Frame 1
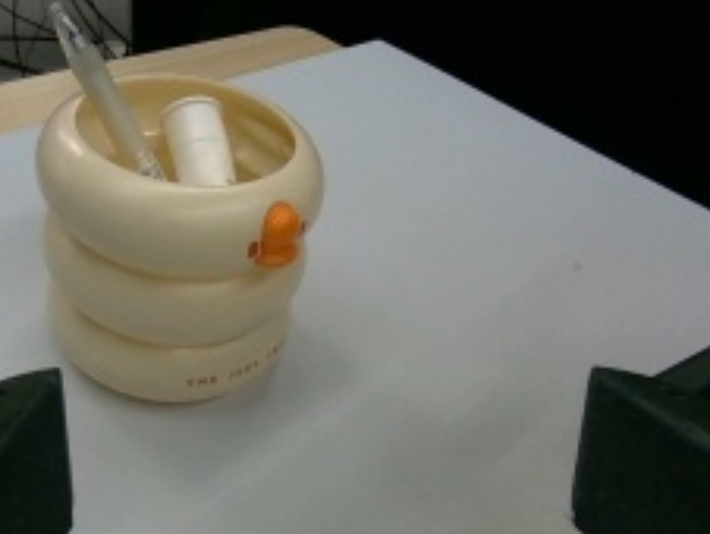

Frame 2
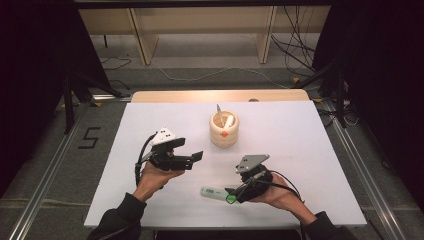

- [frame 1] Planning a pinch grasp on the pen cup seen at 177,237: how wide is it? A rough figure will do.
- 4 inches.
